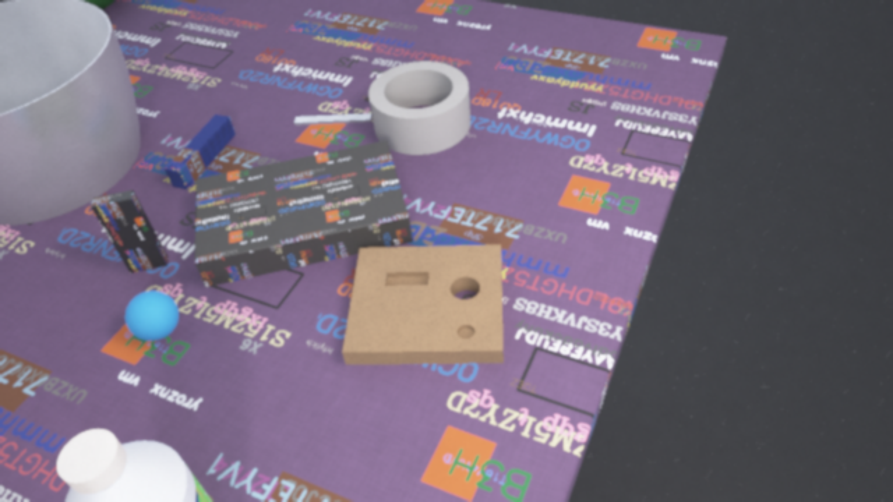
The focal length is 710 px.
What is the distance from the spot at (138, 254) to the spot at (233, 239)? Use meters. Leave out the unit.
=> 0.09
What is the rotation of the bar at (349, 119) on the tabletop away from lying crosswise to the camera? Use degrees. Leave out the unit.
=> 2
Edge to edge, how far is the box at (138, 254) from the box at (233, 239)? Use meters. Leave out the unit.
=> 0.04
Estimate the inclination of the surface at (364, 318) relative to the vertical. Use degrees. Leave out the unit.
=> 90
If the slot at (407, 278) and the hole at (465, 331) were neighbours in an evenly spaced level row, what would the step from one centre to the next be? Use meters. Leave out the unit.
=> 0.08
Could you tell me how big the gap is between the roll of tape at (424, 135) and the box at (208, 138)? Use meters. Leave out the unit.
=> 0.16
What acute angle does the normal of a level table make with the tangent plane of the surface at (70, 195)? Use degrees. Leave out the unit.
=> 16
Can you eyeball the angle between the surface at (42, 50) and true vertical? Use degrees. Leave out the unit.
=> 8
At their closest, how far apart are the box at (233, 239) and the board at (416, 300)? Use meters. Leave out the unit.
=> 0.01
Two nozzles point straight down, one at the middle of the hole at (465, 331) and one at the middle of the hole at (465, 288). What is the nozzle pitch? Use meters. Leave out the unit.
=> 0.05
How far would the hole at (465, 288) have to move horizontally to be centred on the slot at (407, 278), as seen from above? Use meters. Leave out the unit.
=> 0.05
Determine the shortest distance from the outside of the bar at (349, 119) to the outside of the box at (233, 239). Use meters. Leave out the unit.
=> 0.09
